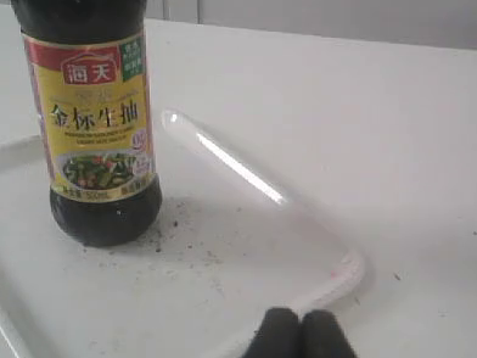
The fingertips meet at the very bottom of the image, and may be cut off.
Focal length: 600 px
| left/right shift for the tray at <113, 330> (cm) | 9.8 to the left |
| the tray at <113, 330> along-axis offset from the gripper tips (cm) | 17.9 |
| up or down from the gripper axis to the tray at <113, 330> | down |
